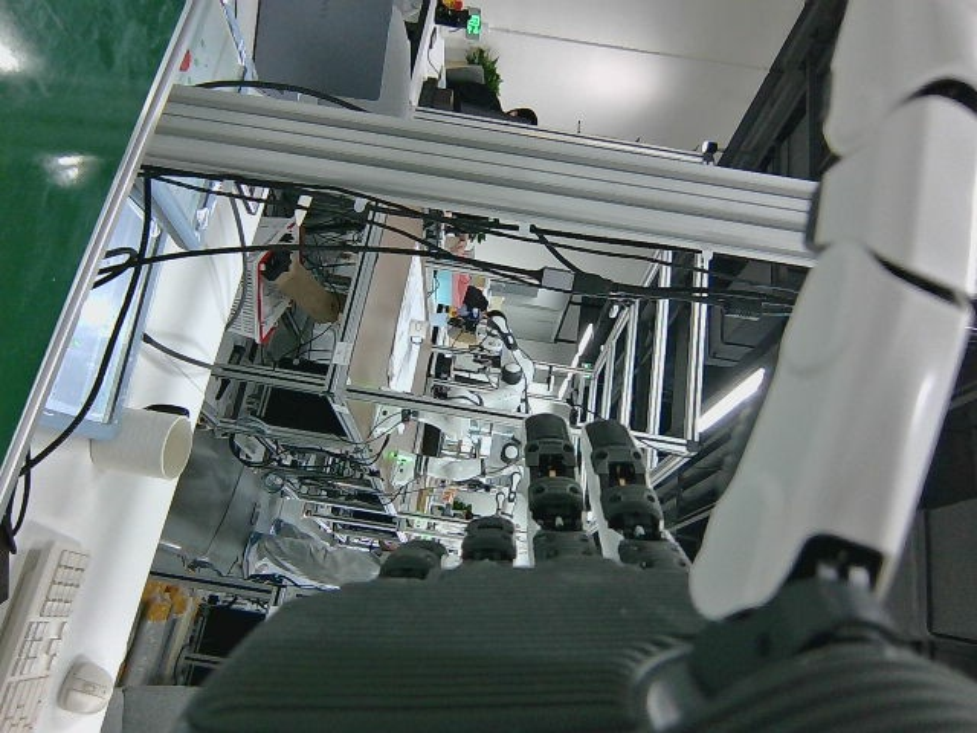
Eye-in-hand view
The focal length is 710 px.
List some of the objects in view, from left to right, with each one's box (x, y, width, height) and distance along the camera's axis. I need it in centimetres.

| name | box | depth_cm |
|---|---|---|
| white keyboard | [0, 542, 89, 191] | 79.4 |
| white computer mouse | [58, 661, 55, 54] | 92.9 |
| white paper roll | [90, 408, 102, 72] | 89.1 |

